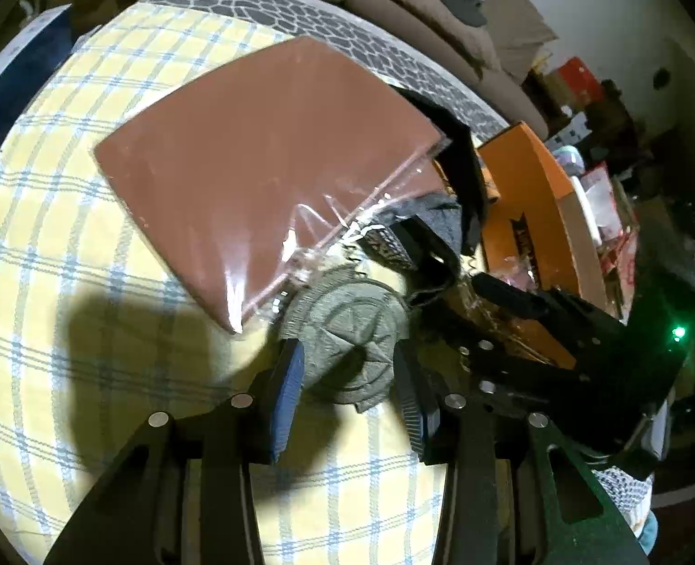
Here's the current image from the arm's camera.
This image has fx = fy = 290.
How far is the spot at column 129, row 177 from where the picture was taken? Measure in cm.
It's roughly 10.6 cm from the lens.
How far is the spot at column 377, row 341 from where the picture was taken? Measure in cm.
It's roughly 14.8 cm from the lens.
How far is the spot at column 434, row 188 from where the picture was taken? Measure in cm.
It's roughly 16.7 cm from the lens.
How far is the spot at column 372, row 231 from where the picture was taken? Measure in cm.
It's roughly 17.0 cm from the lens.
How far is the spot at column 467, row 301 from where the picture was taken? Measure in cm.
It's roughly 19.2 cm from the lens.
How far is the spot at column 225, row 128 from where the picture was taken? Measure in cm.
It's roughly 12.5 cm from the lens.
